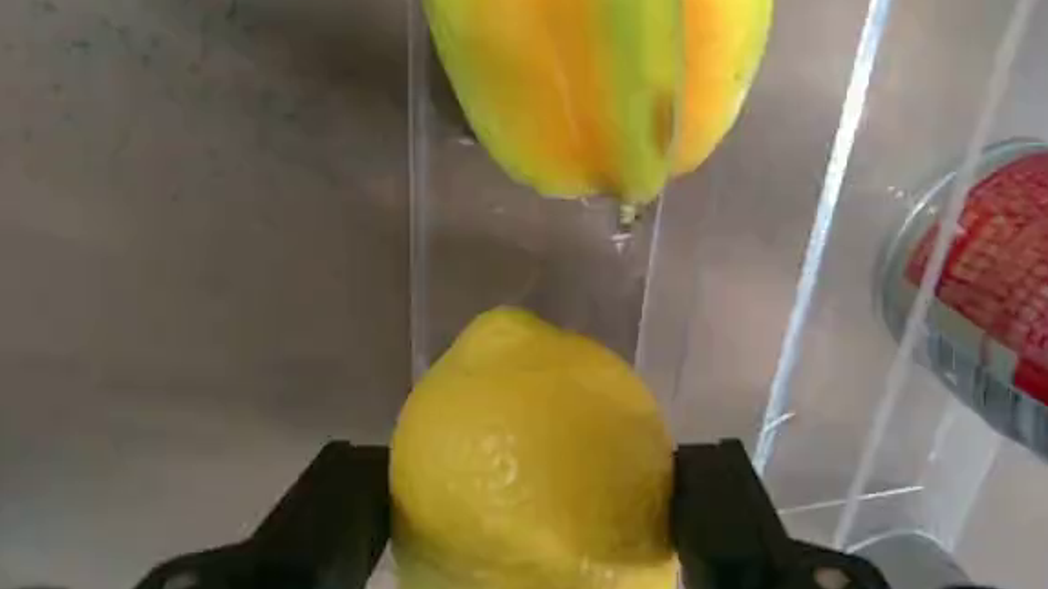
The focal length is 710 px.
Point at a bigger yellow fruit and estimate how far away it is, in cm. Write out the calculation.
Location: (533, 458)
Endpoints: (392, 489), (670, 489)
Apparent size = 670 - 392 = 278 px
Actual size: about 4.9 cm
Depth = focal length * actual size / apparent size = 710 * 4.9 / 278 = 12.5 cm
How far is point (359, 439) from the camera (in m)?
0.22
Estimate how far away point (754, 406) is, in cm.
26.4
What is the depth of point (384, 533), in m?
0.13
